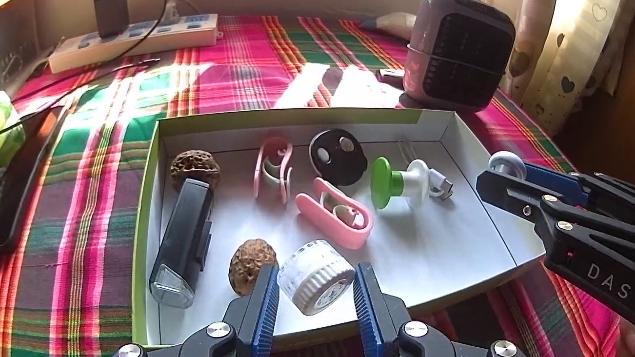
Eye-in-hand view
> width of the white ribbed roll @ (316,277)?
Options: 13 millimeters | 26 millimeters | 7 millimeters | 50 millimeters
26 millimeters
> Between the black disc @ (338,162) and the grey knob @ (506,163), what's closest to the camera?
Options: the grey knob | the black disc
the grey knob
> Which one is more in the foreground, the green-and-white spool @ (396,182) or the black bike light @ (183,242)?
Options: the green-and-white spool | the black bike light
the black bike light
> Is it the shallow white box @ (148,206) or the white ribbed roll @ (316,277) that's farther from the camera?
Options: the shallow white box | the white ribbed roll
the shallow white box
